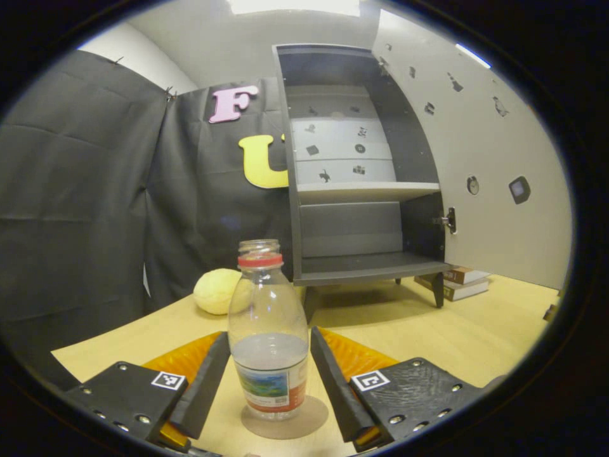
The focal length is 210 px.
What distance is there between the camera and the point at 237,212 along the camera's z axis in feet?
2.80

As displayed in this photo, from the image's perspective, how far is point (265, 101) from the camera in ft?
3.04

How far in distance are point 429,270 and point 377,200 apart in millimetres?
298

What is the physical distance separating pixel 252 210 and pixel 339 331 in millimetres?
653

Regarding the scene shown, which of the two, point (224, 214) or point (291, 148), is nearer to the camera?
point (291, 148)

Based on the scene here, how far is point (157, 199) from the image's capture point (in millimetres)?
816

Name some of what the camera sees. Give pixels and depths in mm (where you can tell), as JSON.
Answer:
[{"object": "round coaster", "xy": [284, 419]}, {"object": "table", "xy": [448, 337]}, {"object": "bottle", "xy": [268, 343], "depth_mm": 106}, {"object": "grey cabinet", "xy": [357, 190], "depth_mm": 461}]

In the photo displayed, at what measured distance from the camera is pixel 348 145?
0.71 meters

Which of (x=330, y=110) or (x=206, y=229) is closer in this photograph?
(x=330, y=110)

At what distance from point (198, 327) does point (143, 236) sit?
0.68m

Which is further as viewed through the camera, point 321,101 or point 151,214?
point 151,214

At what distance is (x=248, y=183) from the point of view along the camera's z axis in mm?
853

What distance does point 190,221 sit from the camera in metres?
0.85

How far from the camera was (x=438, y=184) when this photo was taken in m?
0.41

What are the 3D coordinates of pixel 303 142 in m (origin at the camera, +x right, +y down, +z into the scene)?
(0.008, -0.373, 0.715)

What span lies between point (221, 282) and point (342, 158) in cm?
62.4

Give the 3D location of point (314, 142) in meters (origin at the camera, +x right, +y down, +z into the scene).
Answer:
(0.051, -0.371, 0.713)

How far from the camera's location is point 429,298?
0.51 metres
